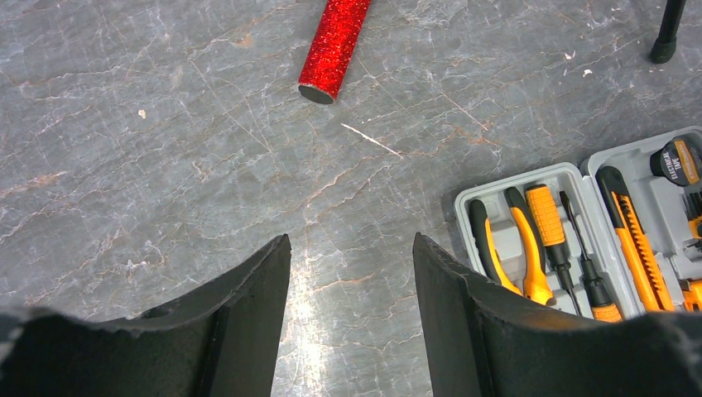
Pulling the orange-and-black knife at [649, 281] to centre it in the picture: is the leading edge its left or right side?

Left.

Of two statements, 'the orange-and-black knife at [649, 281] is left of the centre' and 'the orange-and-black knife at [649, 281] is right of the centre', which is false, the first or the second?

The first.

